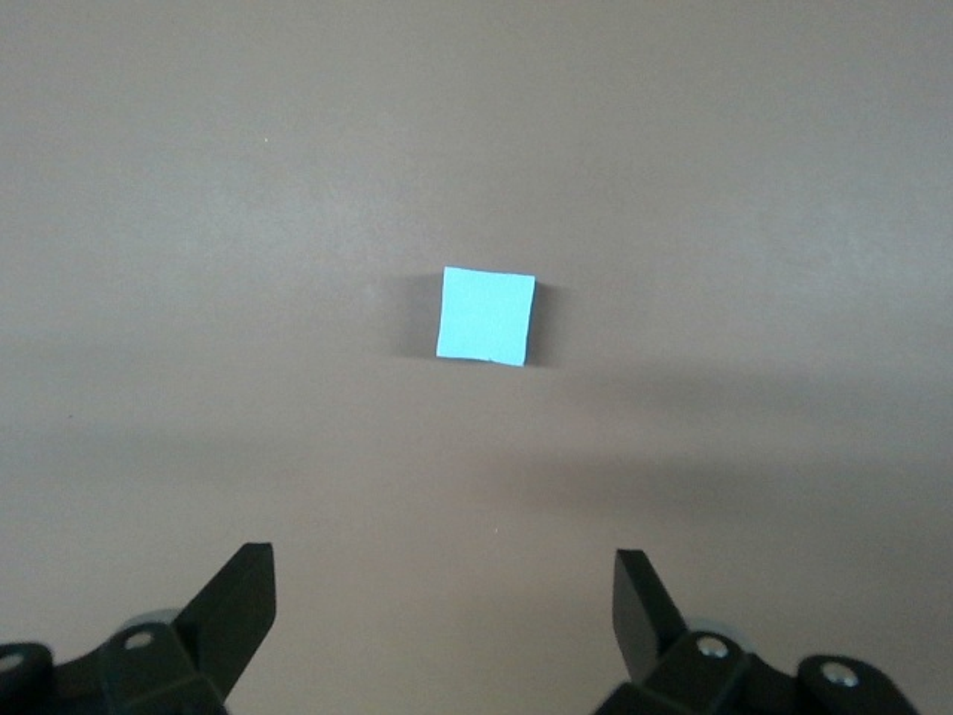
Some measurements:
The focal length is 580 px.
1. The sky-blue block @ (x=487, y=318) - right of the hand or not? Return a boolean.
true
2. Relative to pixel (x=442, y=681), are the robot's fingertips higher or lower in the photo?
higher
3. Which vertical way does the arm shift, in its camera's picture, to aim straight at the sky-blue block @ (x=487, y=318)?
up
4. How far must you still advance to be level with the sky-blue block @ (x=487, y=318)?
22.3 centimetres
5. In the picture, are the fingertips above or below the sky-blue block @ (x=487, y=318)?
below
